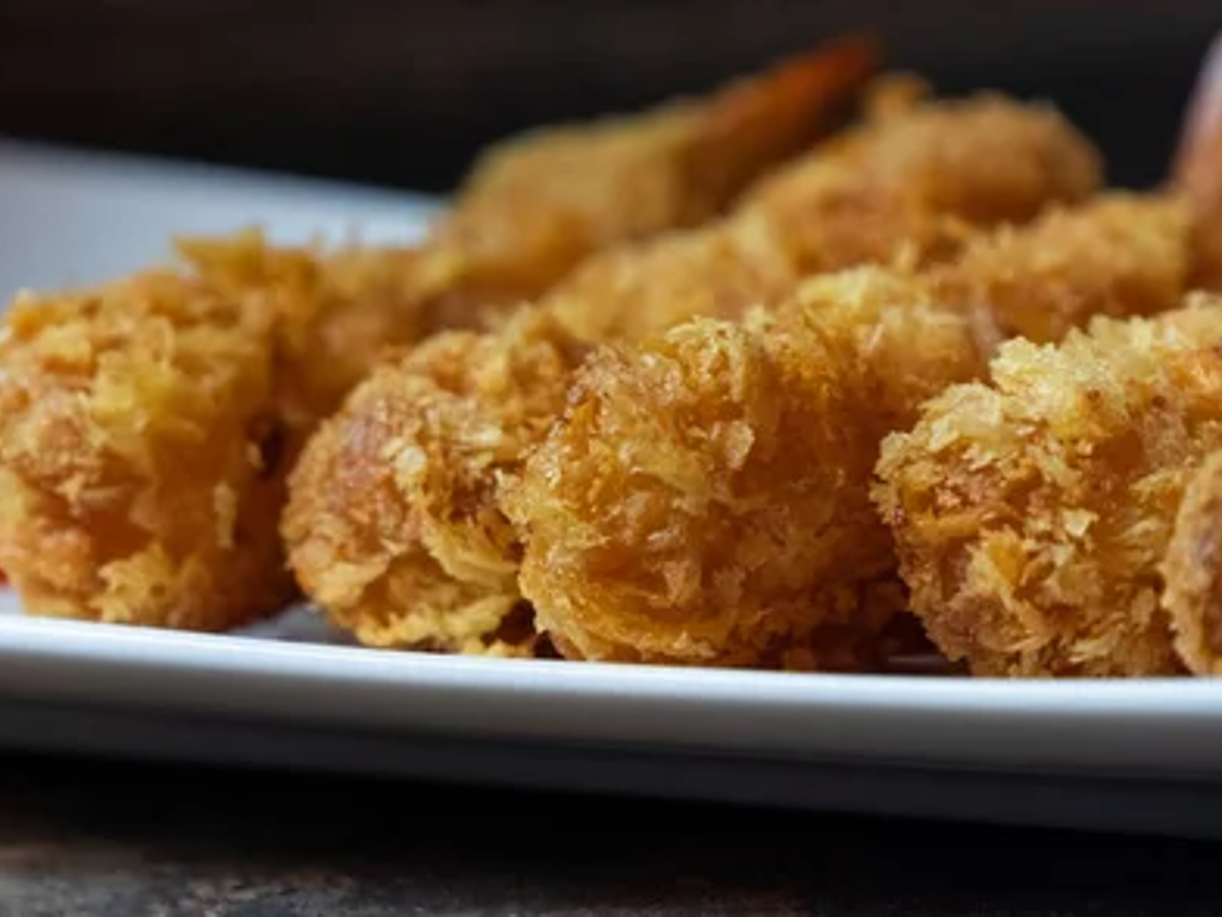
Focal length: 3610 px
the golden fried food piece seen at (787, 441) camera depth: 31 cm
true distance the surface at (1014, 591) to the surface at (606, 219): 14 cm
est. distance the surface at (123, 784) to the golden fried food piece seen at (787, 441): 8 cm
